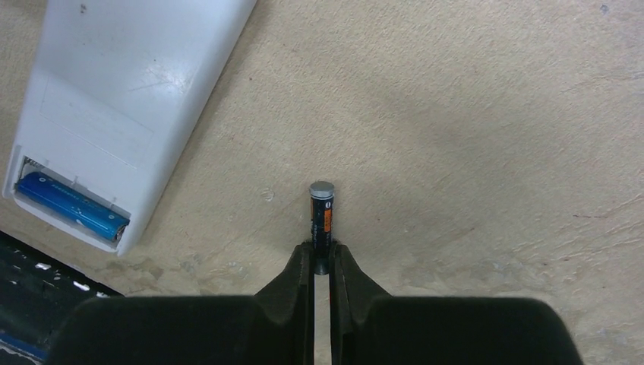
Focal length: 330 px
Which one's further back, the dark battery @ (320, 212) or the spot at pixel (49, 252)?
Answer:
The spot at pixel (49, 252) is the farther one.
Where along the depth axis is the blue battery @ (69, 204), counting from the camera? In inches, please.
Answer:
Roughly 5.4 inches from the viewpoint.
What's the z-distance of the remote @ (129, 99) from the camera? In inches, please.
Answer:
It's about 4.4 inches away.
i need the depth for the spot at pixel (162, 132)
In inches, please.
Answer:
I'd estimate 4.6 inches.
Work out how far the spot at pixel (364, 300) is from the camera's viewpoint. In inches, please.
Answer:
Estimated at 3.2 inches.
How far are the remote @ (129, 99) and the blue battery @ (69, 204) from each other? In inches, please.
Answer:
roughly 2.4 inches
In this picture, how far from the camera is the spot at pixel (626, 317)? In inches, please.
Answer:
Its depth is about 6.3 inches.
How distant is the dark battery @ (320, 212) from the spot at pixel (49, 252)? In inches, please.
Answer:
Somewhere around 5.6 inches.
